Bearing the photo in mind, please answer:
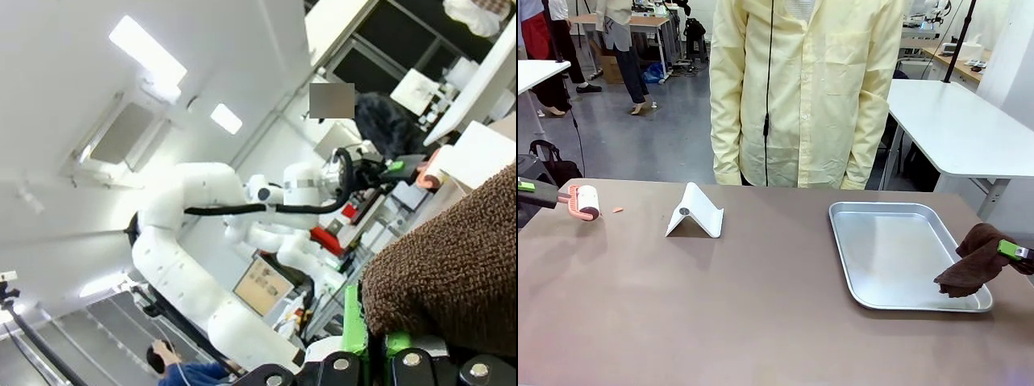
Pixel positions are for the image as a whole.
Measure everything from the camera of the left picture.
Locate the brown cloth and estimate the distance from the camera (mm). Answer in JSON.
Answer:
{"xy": [514, 266], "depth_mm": 103}

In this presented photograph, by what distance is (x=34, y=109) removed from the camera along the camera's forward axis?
220.3cm

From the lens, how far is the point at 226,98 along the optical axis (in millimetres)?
4445

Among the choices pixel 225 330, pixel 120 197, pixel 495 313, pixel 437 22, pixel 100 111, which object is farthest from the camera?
pixel 437 22

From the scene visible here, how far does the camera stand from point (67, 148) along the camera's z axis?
8.916ft

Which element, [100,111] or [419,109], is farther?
[419,109]

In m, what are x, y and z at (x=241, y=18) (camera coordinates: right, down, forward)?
(-0.151, -1.458, 3.525)

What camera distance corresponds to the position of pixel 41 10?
1.79m

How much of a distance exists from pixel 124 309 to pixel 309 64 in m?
4.01

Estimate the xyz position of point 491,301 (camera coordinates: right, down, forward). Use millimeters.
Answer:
(61, 30, 105)

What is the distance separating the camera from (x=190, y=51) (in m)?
3.22

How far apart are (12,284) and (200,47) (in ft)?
9.68

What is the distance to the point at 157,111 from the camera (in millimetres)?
3438

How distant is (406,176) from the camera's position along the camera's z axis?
1.01 meters

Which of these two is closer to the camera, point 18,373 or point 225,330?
point 225,330

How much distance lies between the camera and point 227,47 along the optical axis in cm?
369.6

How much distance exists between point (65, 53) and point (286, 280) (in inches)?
82.65

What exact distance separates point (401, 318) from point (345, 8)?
6.27 m
